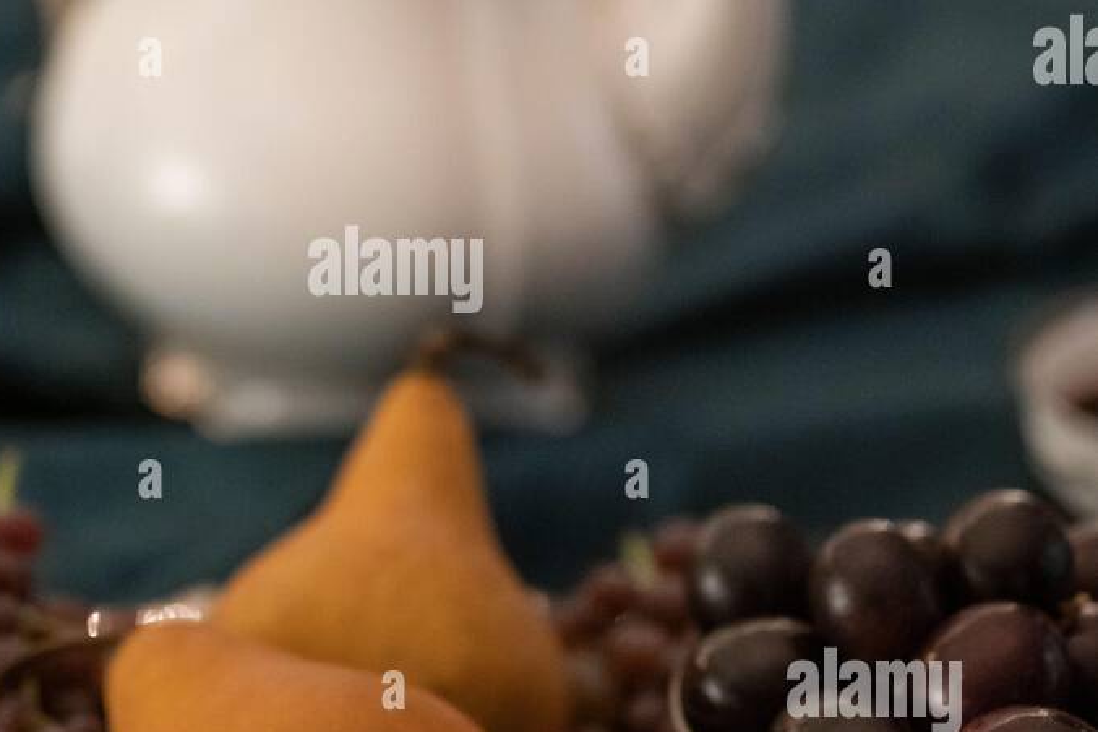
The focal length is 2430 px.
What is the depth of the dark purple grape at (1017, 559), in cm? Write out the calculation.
Edge pixels: (947, 551), (1072, 551)
Actual span ≈ 2.1 cm
Span in pixels = 1072 - 947 = 125 px
Distance from the camera = focal length · actual span / span in pixels = 2430 · 2.1 / 125 = 40.8 cm
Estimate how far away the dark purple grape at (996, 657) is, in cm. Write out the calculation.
Edge pixels: (929, 671), (1063, 642)
Actual span ≈ 2.1 cm
Span in pixels = √((1063 - 929)² + (671 - 642)²) = 137 px
Distance from the camera = focal length · actual span / span in pixels = 2430 · 2.1 / 137 = 37.2 cm
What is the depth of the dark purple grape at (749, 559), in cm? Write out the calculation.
Edge pixels: (747, 505), (747, 621)
Actual span ≈ 2.0 cm
Span in pixels = 621 - 505 = 116 px
Distance from the camera = focal length · actual span / span in pixels = 2430 · 2.0 / 116 = 41.9 cm
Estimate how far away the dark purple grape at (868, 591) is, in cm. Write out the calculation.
Edge pixels: (875, 520), (875, 661)
Actual span ≈ 2.3 cm
Span in pixels = 661 - 520 = 141 px
Distance from the camera = focal length · actual span / span in pixels = 2430 · 2.3 / 141 = 39.6 cm
